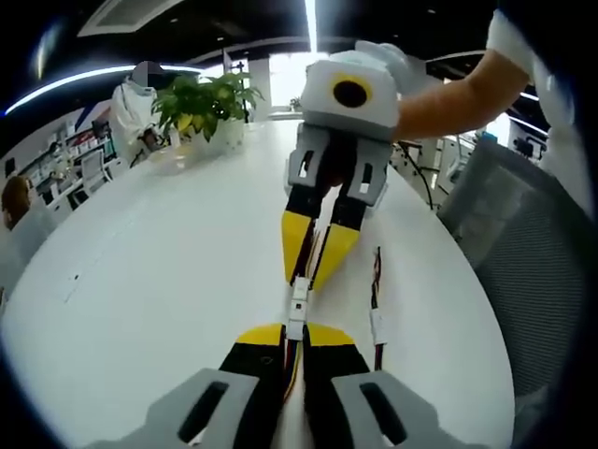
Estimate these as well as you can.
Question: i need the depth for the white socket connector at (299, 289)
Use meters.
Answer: 0.131 m

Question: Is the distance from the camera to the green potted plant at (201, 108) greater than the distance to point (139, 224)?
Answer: Yes

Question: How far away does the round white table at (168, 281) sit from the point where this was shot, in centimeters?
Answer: 18.1 cm

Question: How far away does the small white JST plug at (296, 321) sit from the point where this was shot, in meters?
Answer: 0.120 m

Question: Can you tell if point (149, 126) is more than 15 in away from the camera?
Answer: Yes

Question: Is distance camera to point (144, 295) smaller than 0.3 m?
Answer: Yes

